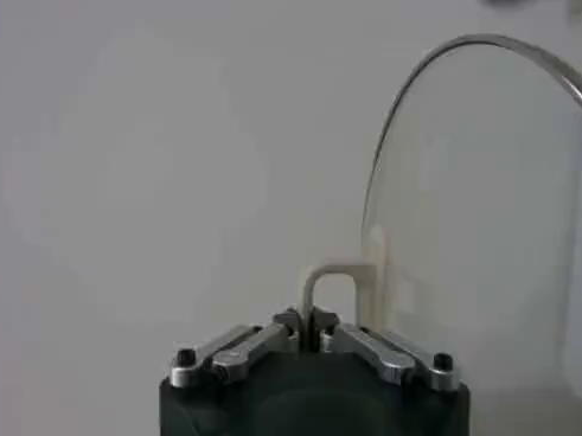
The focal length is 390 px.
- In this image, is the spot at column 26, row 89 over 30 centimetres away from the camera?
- yes
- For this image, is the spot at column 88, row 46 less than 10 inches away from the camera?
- no
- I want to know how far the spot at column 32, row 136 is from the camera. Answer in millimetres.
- 494 millimetres
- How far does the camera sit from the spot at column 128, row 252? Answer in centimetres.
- 53.0 centimetres
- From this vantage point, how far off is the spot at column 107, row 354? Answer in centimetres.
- 56.3 centimetres
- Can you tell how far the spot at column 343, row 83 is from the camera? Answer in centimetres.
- 48.1 centimetres
